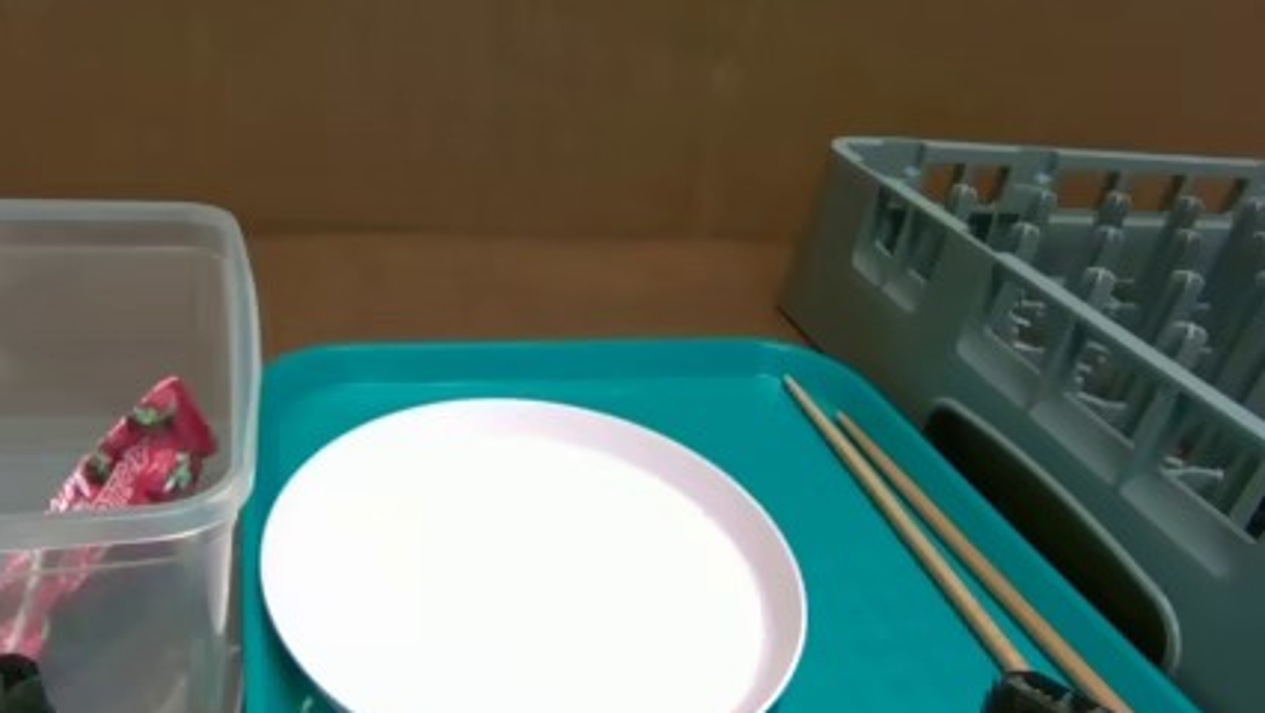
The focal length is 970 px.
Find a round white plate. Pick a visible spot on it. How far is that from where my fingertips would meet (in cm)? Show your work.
Where the fingertips would meet: at (510, 710), depth ≈ 9.5 cm
Round white plate: at (533, 574), depth ≈ 34.7 cm
Forward = object depth - fingertip depth = 34.7 - 9.5 = 25.2 cm
Right of the fingertips ≈ 0.5 cm
Down from the fingertips ≈ 4.0 cm
Straight-line distance = √(forward² + right² + down²) = √(25.2² + 0.5² + 4.0²) = 25.5 cm
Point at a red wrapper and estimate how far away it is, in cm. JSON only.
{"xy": [138, 470], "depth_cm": 29.1}
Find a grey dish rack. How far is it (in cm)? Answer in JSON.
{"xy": [1082, 325], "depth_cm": 38.1}
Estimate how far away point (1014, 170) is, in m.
0.591
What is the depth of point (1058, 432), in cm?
38.9
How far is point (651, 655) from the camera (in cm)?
31.9
